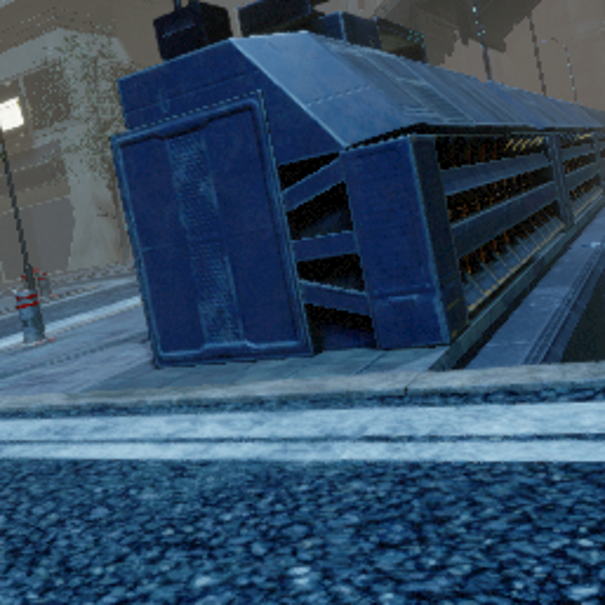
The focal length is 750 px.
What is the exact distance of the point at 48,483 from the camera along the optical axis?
303 centimetres

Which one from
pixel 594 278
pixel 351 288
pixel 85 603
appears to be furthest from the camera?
pixel 594 278

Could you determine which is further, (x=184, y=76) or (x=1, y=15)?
(x=1, y=15)

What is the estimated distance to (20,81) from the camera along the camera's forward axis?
1222 inches

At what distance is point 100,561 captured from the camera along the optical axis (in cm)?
223

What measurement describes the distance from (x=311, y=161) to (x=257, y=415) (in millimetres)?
1675

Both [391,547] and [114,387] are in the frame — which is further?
[114,387]

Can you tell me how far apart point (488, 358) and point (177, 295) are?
1.94 metres

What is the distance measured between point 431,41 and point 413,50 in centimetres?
1037

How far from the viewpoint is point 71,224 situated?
31.3 meters

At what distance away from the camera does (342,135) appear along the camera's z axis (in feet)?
14.4

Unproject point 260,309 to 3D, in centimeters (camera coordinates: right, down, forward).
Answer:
(-29, 3, 477)

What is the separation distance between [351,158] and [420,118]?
79cm

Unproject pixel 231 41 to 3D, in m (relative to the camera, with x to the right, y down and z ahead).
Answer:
(-0.45, -1.60, 4.49)

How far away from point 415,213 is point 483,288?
1263 millimetres

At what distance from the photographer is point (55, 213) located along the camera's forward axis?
104ft

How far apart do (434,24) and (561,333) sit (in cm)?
2225

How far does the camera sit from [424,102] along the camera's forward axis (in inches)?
218

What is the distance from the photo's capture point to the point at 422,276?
14.2ft

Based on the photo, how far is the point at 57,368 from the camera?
5.96m

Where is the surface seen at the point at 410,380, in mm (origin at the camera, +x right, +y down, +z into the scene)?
(469, 347, 3696)

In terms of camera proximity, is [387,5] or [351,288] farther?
[387,5]

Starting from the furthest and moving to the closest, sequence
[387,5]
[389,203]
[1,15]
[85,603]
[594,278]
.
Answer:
[1,15], [387,5], [594,278], [389,203], [85,603]
